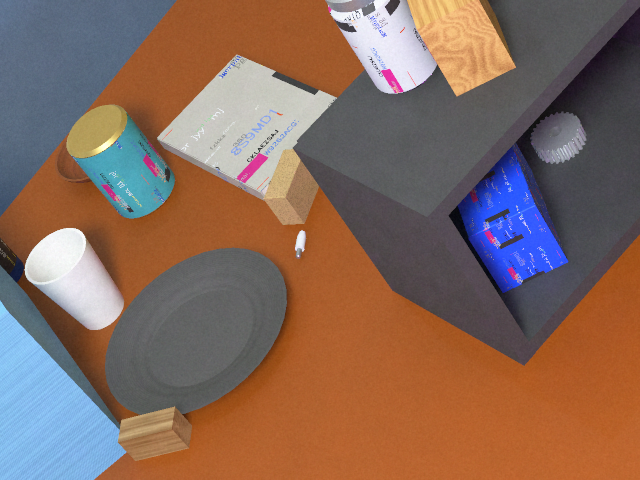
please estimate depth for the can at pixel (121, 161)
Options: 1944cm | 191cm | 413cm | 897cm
191cm
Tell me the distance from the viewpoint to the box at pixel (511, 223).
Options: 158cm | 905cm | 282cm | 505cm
158cm
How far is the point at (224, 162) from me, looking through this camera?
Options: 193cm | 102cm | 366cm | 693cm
193cm
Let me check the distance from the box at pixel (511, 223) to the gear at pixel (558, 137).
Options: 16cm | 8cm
16cm
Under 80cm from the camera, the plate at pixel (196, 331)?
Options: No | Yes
No
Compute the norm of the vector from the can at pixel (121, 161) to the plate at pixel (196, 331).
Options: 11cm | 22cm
22cm
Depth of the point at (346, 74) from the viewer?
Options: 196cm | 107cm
196cm
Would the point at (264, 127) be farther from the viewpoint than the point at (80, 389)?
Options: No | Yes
Yes
